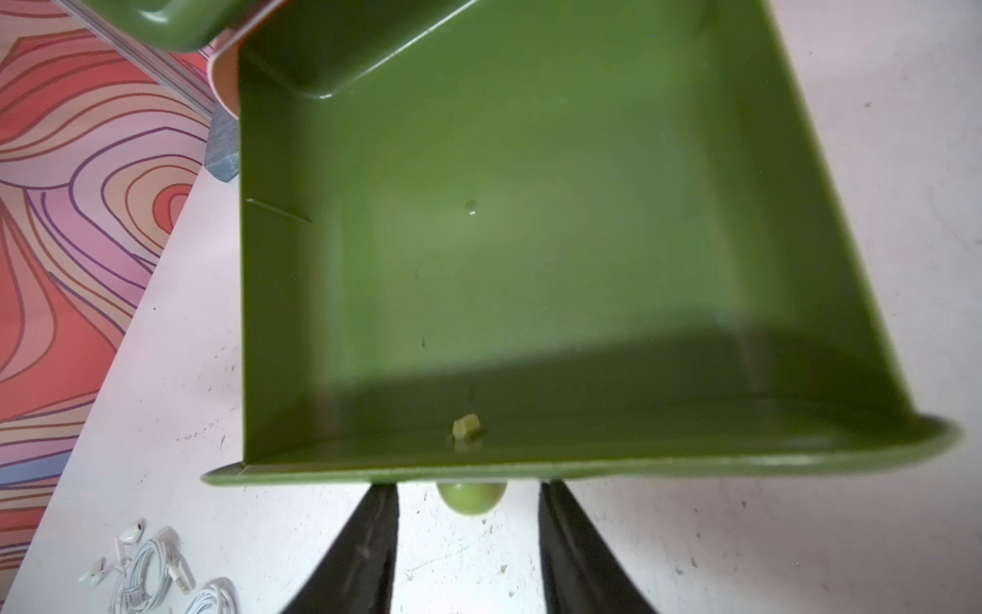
[request] Distance from the end of the fingers to the open drawer at (531, 240), please. (Unit: mm)
[reply] About 84 millimetres
